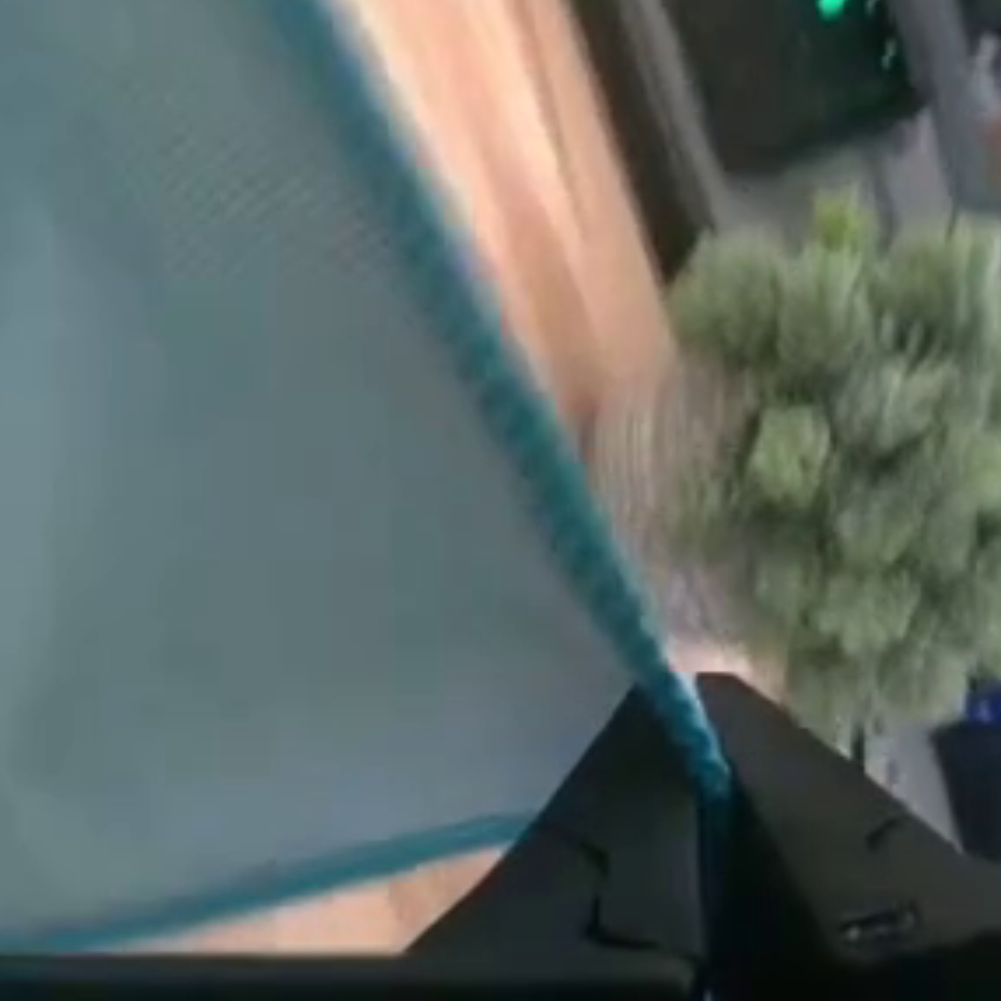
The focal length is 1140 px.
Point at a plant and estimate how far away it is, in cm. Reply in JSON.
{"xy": [894, 495], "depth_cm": 26.4}
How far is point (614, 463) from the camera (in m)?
0.334
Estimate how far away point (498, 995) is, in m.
0.035
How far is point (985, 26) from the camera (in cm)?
263.5
